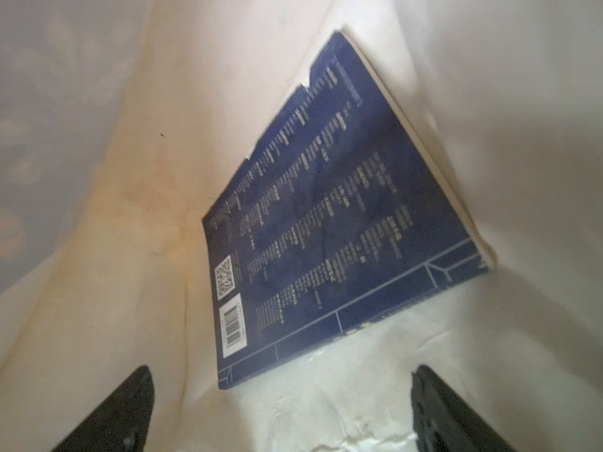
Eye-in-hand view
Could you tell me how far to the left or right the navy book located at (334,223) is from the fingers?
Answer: I'd say 0.025 meters right.
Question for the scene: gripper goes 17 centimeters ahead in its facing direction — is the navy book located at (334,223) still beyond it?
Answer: No
